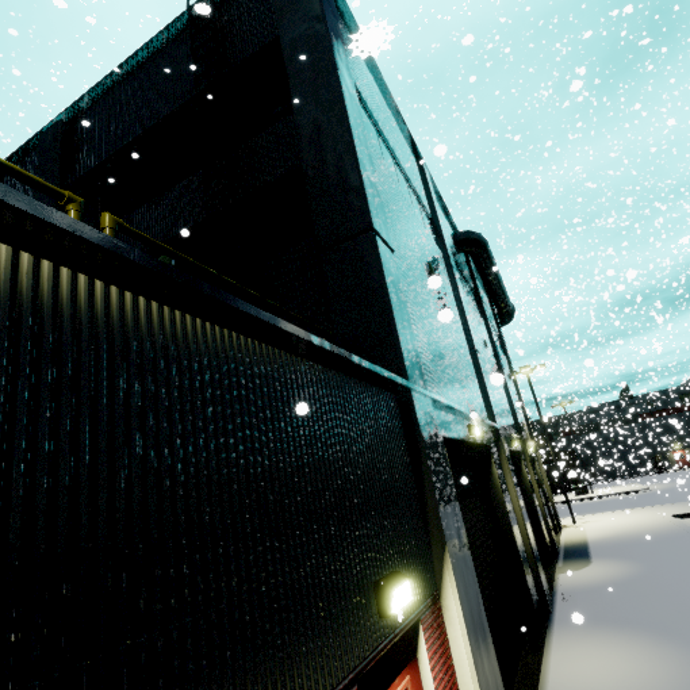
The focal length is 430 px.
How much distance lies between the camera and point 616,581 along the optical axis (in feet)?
41.8

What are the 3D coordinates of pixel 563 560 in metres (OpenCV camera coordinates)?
(8.56, 8.48, 16.65)

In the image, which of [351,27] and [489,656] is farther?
[351,27]

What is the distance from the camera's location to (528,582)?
1055 cm

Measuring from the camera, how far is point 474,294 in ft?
72.3

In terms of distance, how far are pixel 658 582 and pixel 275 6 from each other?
17.1 meters

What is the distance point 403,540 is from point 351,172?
5.47m

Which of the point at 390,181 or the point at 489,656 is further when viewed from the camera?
the point at 390,181

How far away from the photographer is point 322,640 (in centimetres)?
284

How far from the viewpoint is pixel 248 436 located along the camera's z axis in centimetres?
282

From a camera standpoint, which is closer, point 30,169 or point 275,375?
point 275,375

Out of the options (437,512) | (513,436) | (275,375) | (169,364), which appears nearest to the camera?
(169,364)

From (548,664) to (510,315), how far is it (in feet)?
76.6

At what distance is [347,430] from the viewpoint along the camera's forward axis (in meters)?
4.15

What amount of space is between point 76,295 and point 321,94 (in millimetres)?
7102

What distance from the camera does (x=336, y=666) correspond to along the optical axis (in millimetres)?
2879

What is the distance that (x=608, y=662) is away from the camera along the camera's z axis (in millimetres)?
7786

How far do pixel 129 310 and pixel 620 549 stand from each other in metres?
20.5

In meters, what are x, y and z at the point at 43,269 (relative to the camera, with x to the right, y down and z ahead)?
(-1.34, -0.33, 1.94)

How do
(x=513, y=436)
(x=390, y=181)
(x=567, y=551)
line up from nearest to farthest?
(x=390, y=181)
(x=513, y=436)
(x=567, y=551)

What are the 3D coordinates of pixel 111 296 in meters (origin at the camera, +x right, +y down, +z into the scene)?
(-1.19, -0.24, 2.22)

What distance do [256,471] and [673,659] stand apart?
922cm

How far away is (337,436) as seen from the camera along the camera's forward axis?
3.94m
